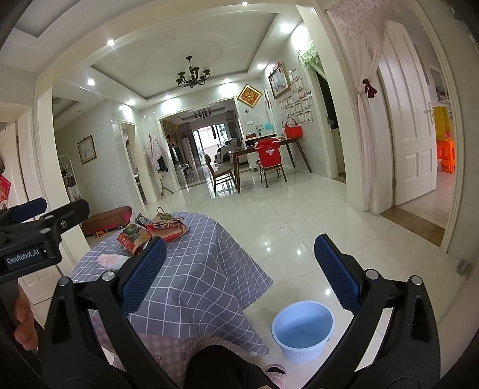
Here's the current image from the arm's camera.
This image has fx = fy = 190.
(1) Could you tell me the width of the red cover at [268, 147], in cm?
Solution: ~34.6 centimeters
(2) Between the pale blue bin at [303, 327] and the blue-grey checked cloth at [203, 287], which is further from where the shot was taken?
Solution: the pale blue bin
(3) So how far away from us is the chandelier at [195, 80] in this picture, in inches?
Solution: ~113.3 inches
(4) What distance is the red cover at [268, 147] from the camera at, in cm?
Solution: ~301.1 centimeters
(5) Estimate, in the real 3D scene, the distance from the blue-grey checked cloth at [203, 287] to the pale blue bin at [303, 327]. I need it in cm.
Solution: ~65.9 centimeters
